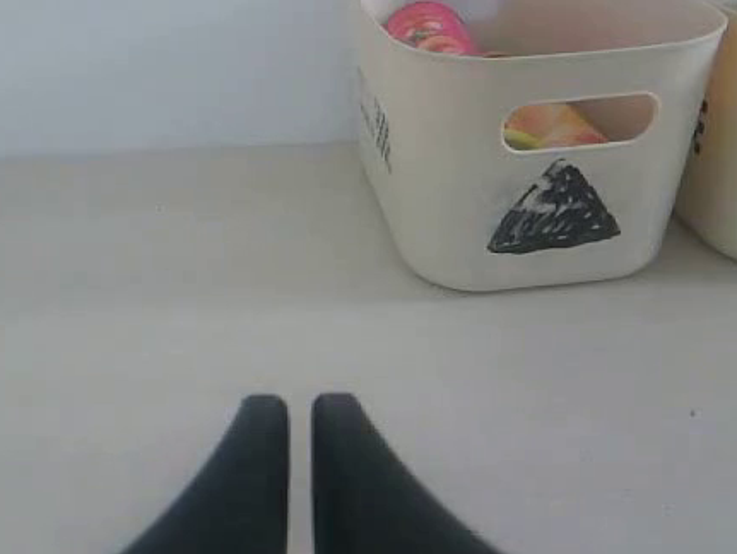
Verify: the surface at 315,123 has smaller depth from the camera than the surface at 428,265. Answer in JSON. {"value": false}
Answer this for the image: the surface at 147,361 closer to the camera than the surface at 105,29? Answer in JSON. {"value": true}
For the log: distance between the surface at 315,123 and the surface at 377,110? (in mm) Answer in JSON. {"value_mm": 163}
